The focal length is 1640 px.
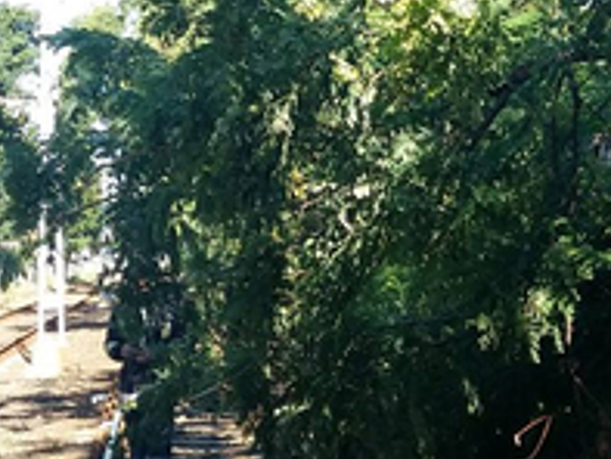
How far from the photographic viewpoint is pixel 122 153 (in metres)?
9.67

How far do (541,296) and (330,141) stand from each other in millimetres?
1369

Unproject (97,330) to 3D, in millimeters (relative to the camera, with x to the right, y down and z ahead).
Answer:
(-5079, 2476, 40232)

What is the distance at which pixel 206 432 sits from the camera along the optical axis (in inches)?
667

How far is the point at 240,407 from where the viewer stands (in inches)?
346

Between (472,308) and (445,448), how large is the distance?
1.00m

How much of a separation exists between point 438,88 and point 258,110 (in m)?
0.89

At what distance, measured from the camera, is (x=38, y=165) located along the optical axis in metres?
13.0

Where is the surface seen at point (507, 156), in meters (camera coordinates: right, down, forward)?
(0.96, -0.34, 7.81)

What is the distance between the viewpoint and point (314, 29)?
787cm

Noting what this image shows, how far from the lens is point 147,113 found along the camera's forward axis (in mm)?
8333

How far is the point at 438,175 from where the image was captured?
772 centimetres

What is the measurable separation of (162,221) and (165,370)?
0.82 m

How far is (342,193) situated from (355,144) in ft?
0.84

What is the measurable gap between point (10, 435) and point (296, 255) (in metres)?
8.84

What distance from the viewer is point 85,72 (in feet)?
31.1

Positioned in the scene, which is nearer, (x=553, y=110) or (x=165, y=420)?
(x=553, y=110)

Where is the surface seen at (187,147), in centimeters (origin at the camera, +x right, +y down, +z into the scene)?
(-59, -41, 825)

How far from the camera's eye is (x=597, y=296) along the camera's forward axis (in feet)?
27.4
